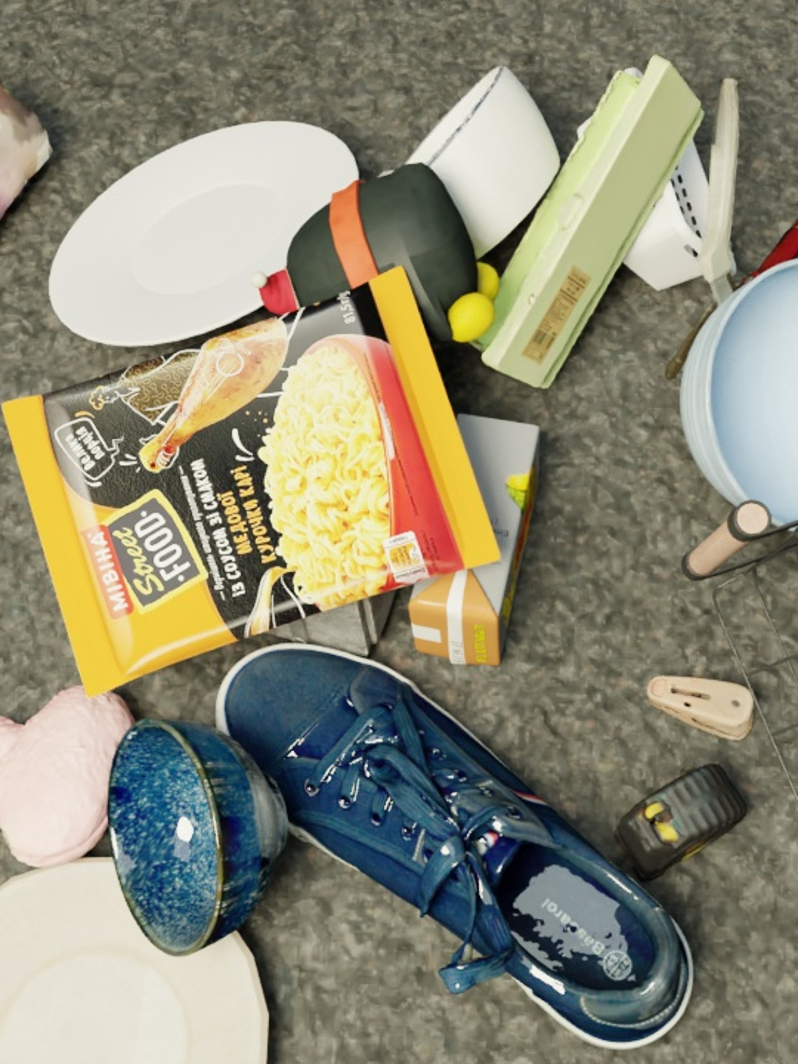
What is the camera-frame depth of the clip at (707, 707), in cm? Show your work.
Opposite edges: (646, 694), (754, 714)
True size across the line of sight ≈ 6.0 cm
Size in pixels = √((754 − 646)² + (714 − 694)²) = 110 px
Focal length ≈ 1360 px
Depth = focal length × true size ÷ size in pixels = 1360 × 6.0 ÷ 110 = 74.2 cm
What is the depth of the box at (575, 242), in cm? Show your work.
Opposite edges: (675, 66), (499, 372)
True size across the line of sight ≈ 20.2 cm
Size in pixels = √((675 − 499)² + (372 − 66)²) = 353 px
Depth = focal length × true size ÷ size in pixels = 1360 × 20.2 ÷ 353 = 77.8 cm
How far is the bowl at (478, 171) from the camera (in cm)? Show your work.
Opposite edges: (449, 109), (527, 217)
True size across the line of sight ≈ 8.0 cm
Size in pixels = √((527 − 449)² + (217 − 109)²) = 133 px
Depth = focal length × true size ÷ size in pixels = 1360 × 8.0 ÷ 133 = 81.8 cm
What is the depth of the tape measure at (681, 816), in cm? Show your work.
Opposite edges: (625, 856), (736, 785)
True size across the line of sight ≈ 6.7 cm
Size in pixels = √((736 − 625)² + (856 − 785)²) = 132 px
Depth = focal length × true size ÷ size in pixels = 1360 × 6.7 ÷ 132 = 69.0 cm
